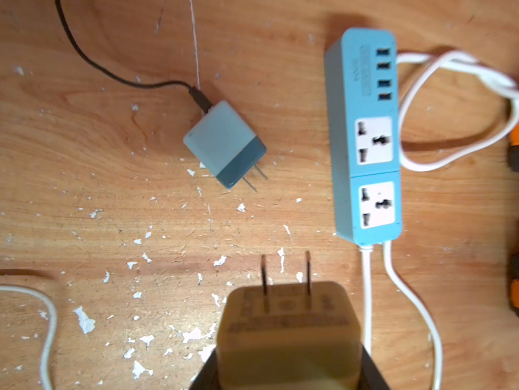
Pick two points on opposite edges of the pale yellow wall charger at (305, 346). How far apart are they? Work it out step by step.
True span ≈ 3.9 cm
Edge pixels: (216, 346), (361, 346)
Span in pixels = 361 - 216 = 145 px
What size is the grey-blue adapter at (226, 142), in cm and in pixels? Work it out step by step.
True span ≈ 4.0 cm
Edge pixels: (203, 165), (246, 124)
Span in pixels = √((246 - 203)² + (165 - 124)²) = 59 px
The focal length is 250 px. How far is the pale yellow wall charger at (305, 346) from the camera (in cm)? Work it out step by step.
Depth = focal length · true span / span in pixels = 250 · 3.9 / 145 = 6.7 cm
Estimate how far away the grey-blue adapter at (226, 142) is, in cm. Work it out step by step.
Depth = focal length · true span / span in pixels = 250 · 4.0 / 59 = 16.9 cm
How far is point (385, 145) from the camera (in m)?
0.206
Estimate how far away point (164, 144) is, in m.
0.186
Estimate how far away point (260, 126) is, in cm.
20.5
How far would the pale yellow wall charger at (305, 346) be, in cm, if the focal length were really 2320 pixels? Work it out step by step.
Depth = focal length · true span / span in pixels = 2320 · 3.9 / 145 = 62.4 cm
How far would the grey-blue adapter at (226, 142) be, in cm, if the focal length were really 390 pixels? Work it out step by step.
Depth = focal length · true span / span in pixels = 390 · 4.0 / 59 = 26.4 cm
